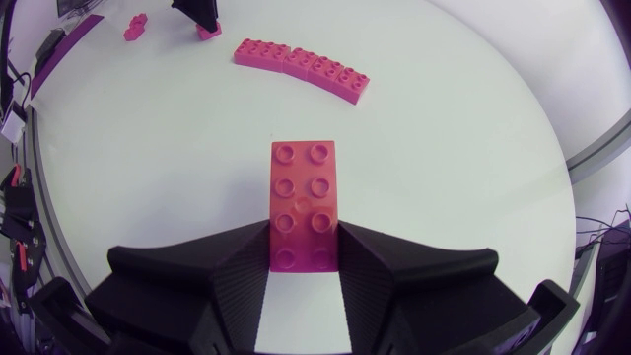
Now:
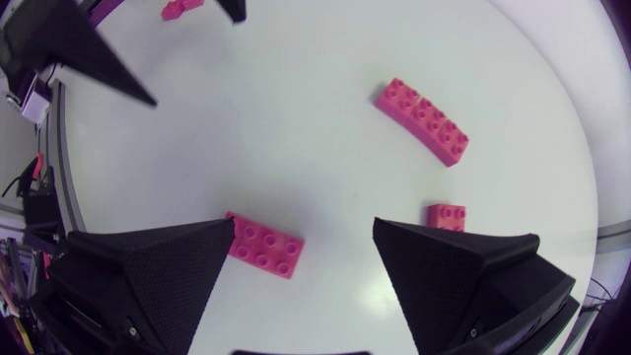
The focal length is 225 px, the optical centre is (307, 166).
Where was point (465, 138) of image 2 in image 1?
[364, 76]
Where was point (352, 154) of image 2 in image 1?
[266, 106]
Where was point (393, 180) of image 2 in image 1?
[304, 120]
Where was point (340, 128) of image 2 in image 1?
[255, 91]
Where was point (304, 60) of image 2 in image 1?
[227, 52]
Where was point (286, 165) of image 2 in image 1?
[214, 122]
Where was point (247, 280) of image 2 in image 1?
[188, 221]
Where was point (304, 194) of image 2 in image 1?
[229, 141]
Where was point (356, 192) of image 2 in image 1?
[272, 132]
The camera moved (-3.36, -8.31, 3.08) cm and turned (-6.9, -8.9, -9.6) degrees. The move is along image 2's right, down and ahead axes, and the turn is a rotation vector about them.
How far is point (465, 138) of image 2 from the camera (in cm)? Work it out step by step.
Match in image 1: (364, 76)
Lens distortion: too large to triangulate
Estimated depth: about 17.1 cm
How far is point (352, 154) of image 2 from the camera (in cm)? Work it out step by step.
Match in image 1: (266, 106)
Lens distortion: small
Without the rotation = (266, 106) rotated by (6.9, 8.9, 9.6) degrees = (313, 74)
Parallax in y = 74 - 154 = -80 px
Pixels from centre = 74 - 166 = -92 px
Depth = (focal length * move down - pixels from centre * move ahead) / parallax = (225 * (-8.31) - (-92) * 3.08) / (-80) = (-1869.75 - (-283.36)) / (-80) = -1586.39 / (-80) = 19.8 cm
